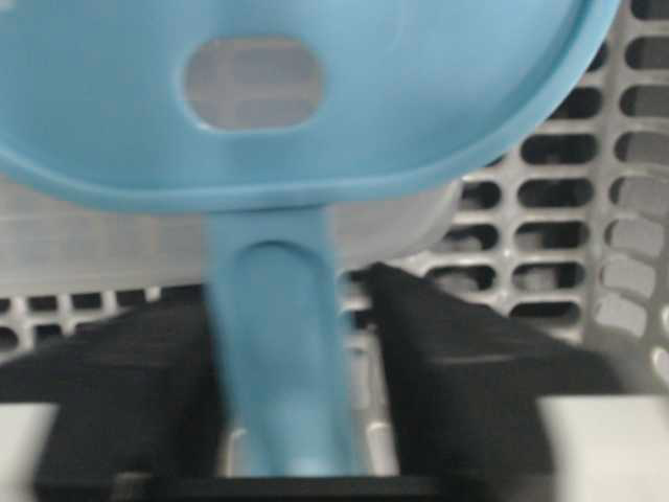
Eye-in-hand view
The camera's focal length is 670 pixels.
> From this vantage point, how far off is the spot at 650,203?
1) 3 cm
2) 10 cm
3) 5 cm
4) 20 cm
4
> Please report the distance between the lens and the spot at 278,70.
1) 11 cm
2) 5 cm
1
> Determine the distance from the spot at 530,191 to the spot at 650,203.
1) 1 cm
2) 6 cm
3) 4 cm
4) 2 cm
3
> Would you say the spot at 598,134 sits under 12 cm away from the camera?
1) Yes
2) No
2
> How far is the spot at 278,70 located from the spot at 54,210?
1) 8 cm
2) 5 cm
2
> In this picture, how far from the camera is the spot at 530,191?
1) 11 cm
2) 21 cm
2
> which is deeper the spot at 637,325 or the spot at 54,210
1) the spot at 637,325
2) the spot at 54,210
1
